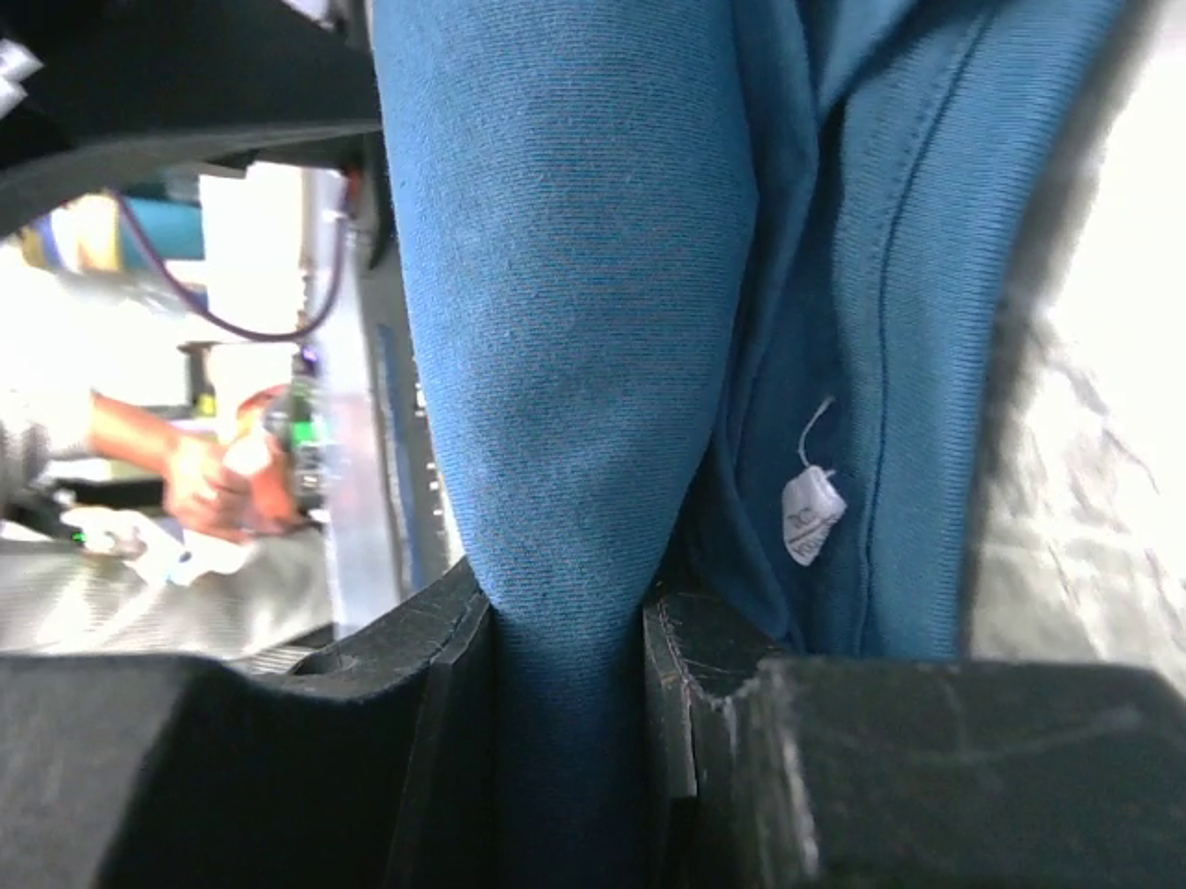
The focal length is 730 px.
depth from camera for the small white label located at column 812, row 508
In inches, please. 4.9 inches.
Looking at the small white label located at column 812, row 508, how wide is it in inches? 0.4 inches.
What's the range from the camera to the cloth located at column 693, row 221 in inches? 3.9 inches.
